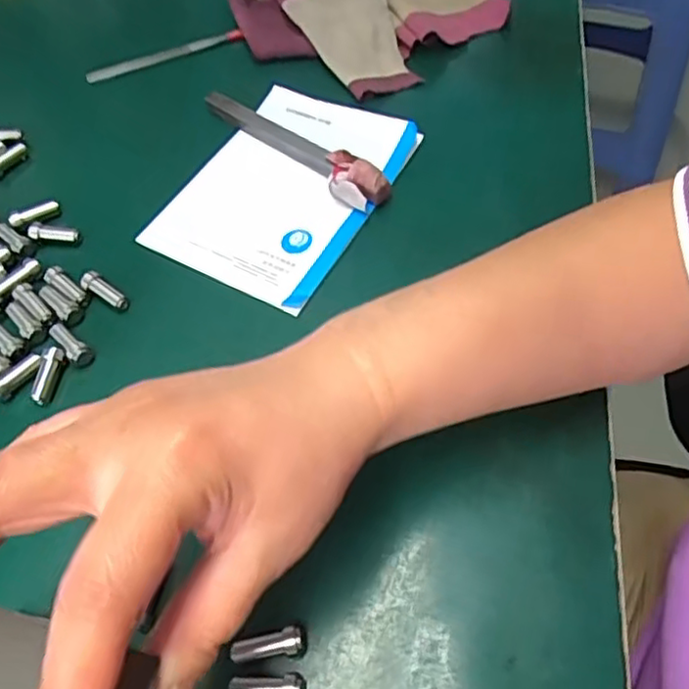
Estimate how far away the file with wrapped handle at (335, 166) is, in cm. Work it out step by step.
Endpoints: (218, 93), (380, 205)
Actual size ≈ 11.4 cm
Size in pixels = sqrt((380 - 218)^2 + (205 - 93)^2) = 197 px
Focal length ≈ 680 px
Depth = focal length * actual size / size in pixels = 680 * 11.4 / 197 = 39.4 cm
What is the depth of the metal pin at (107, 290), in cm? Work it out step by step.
Endpoints: (81, 276), (128, 306)
Actual size ≈ 2.9 cm
Size in pixels = sqrt((128 - 81)^2 + (306 - 276)^2) = 56 px
Depth = focal length * actual size / size in pixels = 680 * 2.9 / 56 = 35.2 cm
